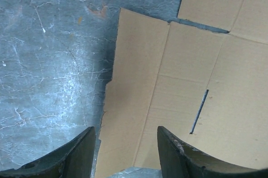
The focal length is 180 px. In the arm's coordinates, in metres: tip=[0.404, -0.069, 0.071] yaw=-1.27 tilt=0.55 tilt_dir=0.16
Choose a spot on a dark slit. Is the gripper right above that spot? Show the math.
Dark slit: pixel (199, 113)
Going straight down, the gripper lands at: (120, 108)
Gap right in the picture ≈ 0.096 m
Gap up in the picture ≈ -0.009 m
Picture right, in the arm's axes = (cos(yaw), sin(yaw)) = (cos(-1.27), sin(-1.27)) = (0.296, -0.955)
Picture up, in the arm's axes = (-sin(yaw), cos(yaw)) = (0.955, 0.296)
Move = gap right * picture right + gap up * picture up = 0.096 * (0.296, -0.955) + (-0.009) * (0.955, 0.296) = (0.020, -0.094) m
New position = tip + move = (0.404, -0.069) + (0.020, -0.094) = (0.424, -0.163) m
Distance to move = sqrt(0.020^2 + (-0.094)^2) = 0.096 m
Lined up (within 0.02 m)? 0.096 >= 0.02, so no
